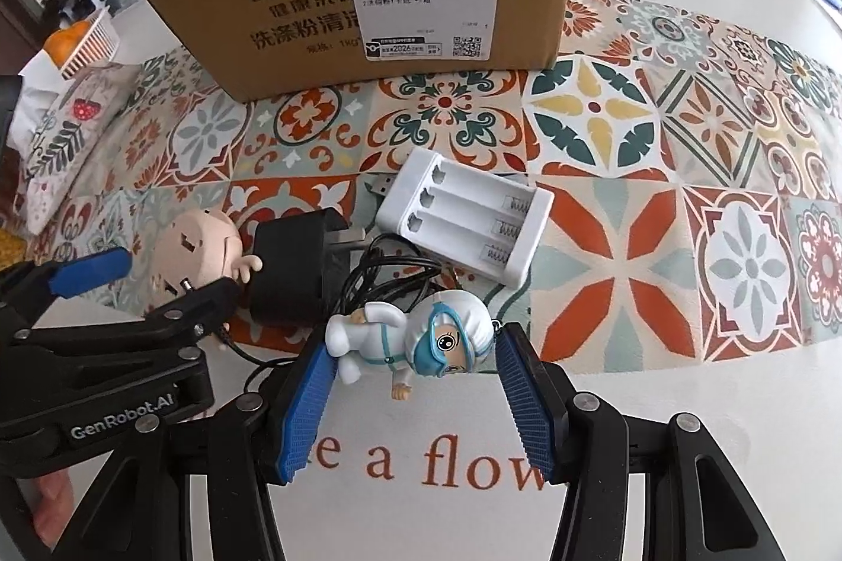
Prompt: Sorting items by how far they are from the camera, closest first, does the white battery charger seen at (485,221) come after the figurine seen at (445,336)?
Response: Yes

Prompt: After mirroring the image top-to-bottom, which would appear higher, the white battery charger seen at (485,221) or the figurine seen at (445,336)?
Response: The figurine

